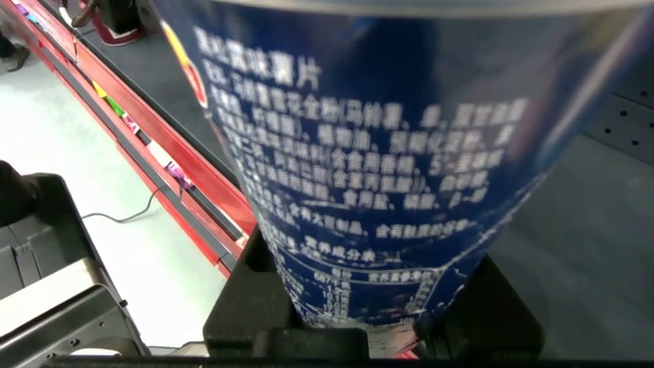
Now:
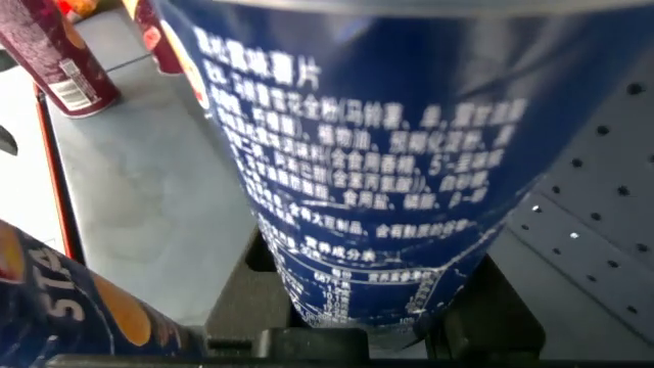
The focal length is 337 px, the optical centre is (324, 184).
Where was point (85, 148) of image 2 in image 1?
[137, 61]
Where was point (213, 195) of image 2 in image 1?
hidden
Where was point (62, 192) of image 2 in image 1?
[134, 86]
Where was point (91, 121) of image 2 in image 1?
[132, 46]
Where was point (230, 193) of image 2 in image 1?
hidden
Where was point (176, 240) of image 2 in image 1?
hidden
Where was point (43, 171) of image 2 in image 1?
[110, 78]
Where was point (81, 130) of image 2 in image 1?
[127, 52]
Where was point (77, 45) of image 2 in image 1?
out of view
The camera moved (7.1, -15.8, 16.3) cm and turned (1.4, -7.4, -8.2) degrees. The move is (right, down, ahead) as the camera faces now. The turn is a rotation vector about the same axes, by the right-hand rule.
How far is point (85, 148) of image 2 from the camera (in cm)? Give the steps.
In image 1: (137, 61)
Lens distortion: small
Without the rotation = (137, 61) rotated by (-1.4, 7.4, 8.2) degrees = (209, 56)
Disparity in x = 209 - 85 = 124 px
Pixels from centre = 209 - 324 = -115 px
Depth = (focal length * move right - pixels from centre * move ahead) / disparity = (337 * 7.1 - (-115) * 16.3) / 124 = (2392.7 - (-1874.5)) / 124 = 4267.2 / 124 = 34.4 cm
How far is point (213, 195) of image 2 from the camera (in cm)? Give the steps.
In image 1: hidden, so can't triangulate
Depth by eye ≈ 29.8 cm
